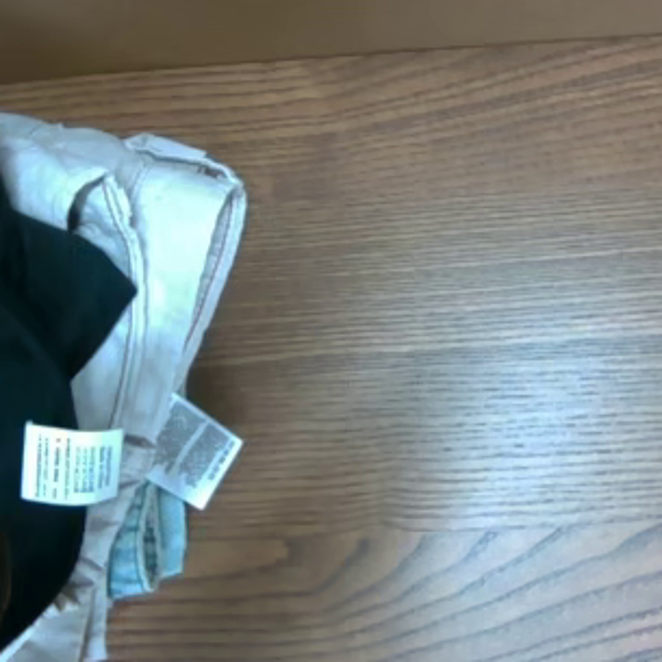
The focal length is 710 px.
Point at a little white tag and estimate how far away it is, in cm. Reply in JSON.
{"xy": [72, 459], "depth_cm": 23.6}
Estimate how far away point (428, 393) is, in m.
0.353
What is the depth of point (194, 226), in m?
0.284
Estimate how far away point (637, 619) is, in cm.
33.0
